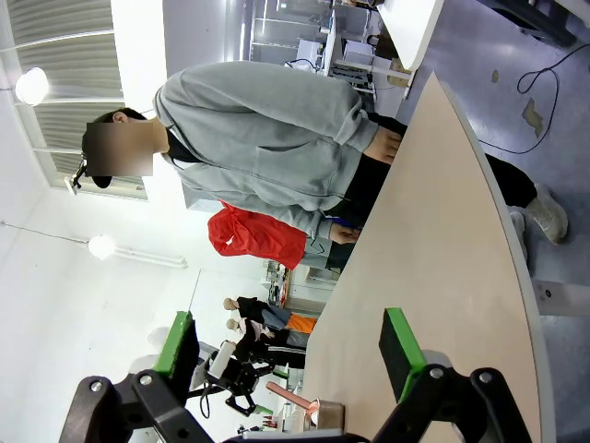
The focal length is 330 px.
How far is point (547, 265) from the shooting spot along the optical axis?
1010 mm

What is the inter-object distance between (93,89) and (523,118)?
155.08 inches

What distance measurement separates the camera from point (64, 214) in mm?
4122

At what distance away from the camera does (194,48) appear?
3047 mm

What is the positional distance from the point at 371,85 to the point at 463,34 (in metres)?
2.263

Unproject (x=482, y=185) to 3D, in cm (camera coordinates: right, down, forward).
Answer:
(18.3, -4.1, 29.2)

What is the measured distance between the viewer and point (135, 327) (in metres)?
3.822

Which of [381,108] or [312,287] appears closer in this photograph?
[381,108]

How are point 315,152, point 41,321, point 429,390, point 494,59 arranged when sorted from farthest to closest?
1. point 41,321
2. point 494,59
3. point 315,152
4. point 429,390

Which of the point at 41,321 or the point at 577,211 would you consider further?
the point at 41,321

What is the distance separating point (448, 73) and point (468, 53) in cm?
29.7

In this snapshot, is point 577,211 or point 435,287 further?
point 577,211

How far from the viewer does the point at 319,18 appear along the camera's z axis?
3.640 metres

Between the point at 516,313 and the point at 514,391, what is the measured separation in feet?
0.199

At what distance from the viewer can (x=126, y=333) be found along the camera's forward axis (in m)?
3.715

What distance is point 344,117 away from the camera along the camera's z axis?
66.2cm

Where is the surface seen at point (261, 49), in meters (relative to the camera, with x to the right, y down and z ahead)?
(-0.463, -2.386, 4.038)

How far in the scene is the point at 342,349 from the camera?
73.5 centimetres

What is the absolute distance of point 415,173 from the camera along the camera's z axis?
0.480 m

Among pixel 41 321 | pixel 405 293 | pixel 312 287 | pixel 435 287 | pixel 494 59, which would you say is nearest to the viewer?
pixel 435 287

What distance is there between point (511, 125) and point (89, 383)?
5.650 ft

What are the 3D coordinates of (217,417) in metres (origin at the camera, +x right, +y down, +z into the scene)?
(-1.024, 2.469, 3.782)

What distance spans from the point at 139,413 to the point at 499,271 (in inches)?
10.81
